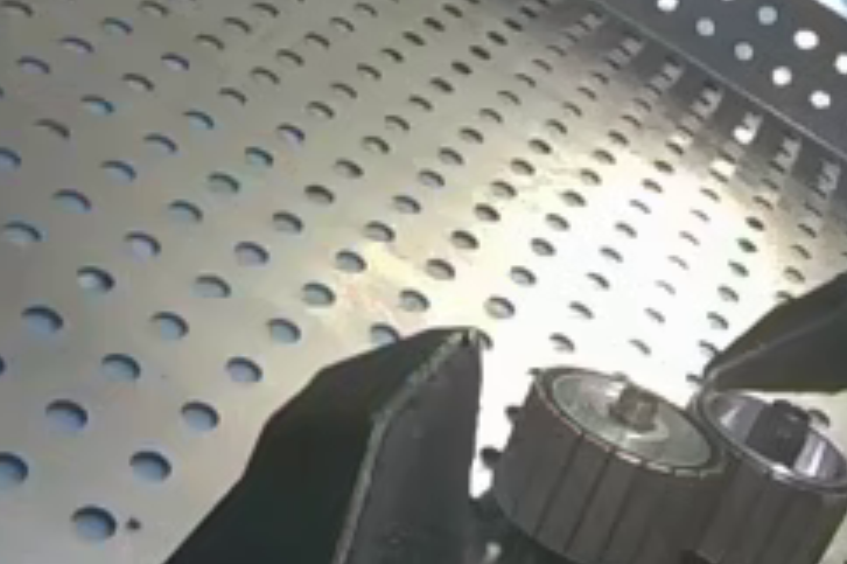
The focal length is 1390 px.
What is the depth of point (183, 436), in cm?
21.4
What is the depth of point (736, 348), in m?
0.265
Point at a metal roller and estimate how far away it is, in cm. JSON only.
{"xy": [610, 478], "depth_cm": 22.3}
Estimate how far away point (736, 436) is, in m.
0.249
